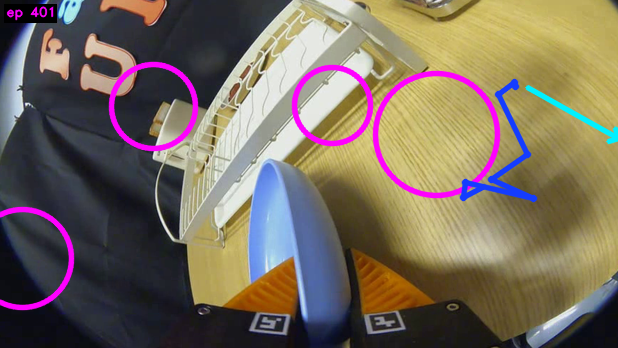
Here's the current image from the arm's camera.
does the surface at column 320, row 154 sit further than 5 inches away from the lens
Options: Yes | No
Yes
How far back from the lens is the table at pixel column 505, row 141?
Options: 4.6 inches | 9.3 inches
4.6 inches
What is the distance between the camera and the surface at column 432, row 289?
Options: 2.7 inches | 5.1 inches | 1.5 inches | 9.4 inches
5.1 inches
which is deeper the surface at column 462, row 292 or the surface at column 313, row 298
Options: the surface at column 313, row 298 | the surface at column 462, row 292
the surface at column 462, row 292
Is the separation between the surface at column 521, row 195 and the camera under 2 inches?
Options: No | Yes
No
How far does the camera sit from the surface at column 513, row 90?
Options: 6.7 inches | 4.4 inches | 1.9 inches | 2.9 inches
4.4 inches
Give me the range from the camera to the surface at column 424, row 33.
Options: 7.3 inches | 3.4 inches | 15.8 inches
7.3 inches
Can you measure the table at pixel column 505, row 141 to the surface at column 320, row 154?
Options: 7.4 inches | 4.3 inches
7.4 inches
